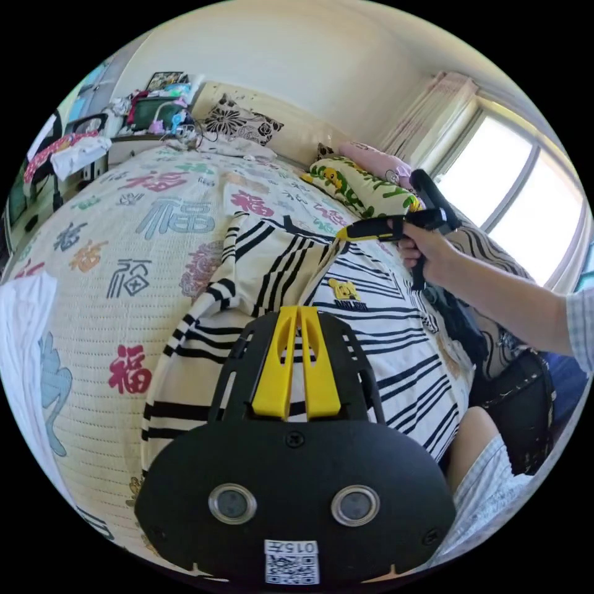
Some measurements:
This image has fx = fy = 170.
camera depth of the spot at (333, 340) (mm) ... 94
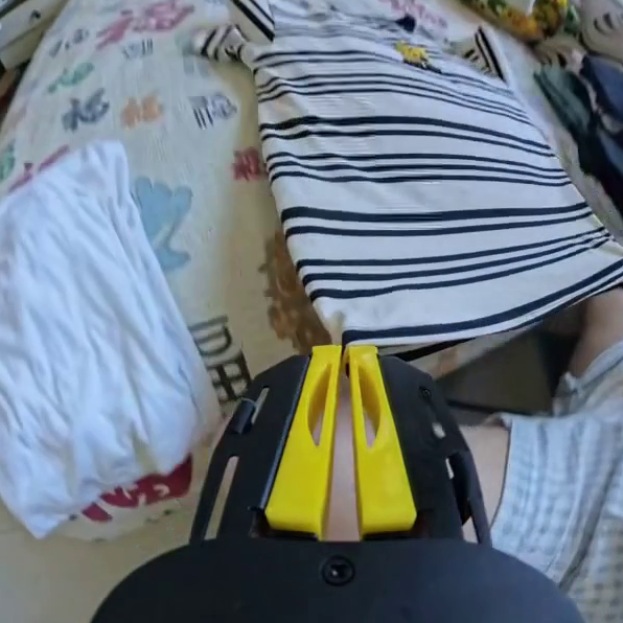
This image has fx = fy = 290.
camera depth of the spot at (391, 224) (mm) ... 363
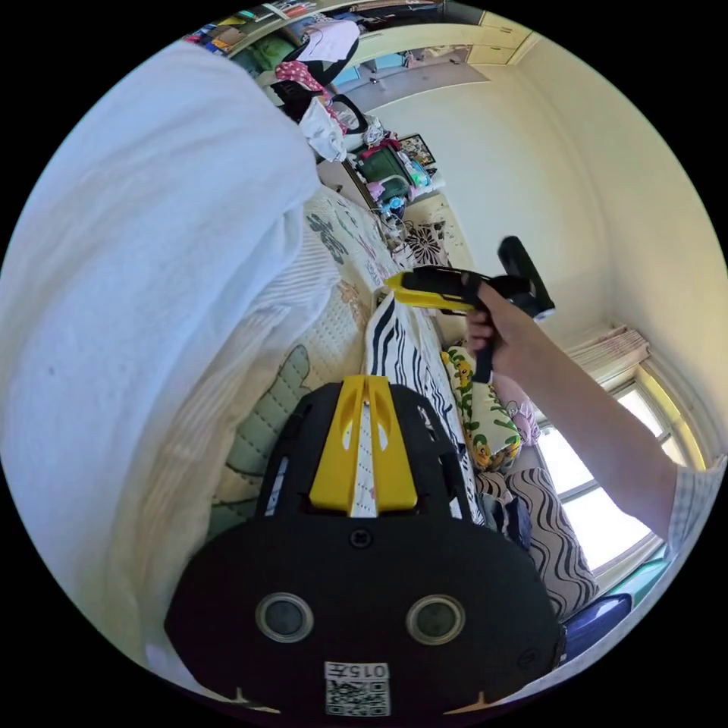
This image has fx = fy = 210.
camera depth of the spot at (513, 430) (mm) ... 1197
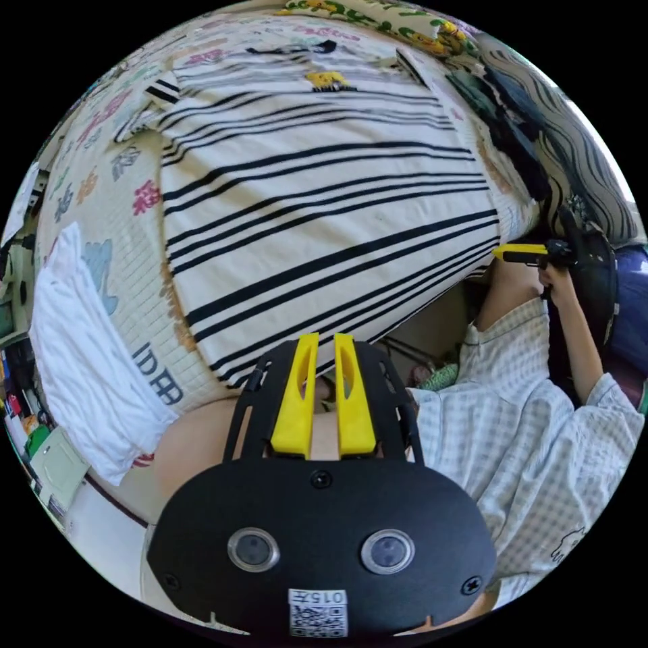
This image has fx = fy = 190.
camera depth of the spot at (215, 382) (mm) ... 235
